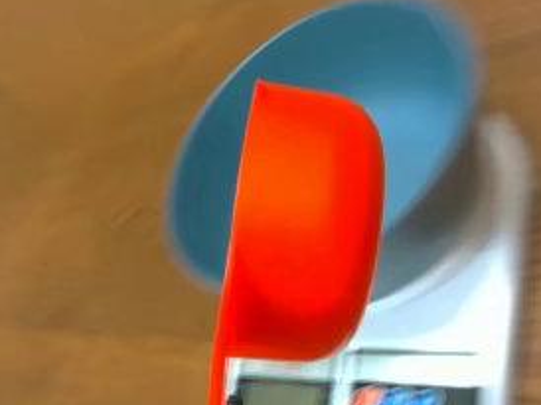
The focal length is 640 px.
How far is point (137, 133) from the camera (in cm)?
62.8
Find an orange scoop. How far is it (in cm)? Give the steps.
Position in the image: (309, 180)
Edges: (228, 257), (371, 278)
Span in the image = √((371 - 228)² + (278 - 257)²) = 145 px
Physical span ≈ 2.9 cm
Depth = focal length × physical span / span in the image = 640 × 2.9 / 145 = 12.8 cm
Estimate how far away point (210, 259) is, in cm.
32.3
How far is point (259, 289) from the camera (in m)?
0.12
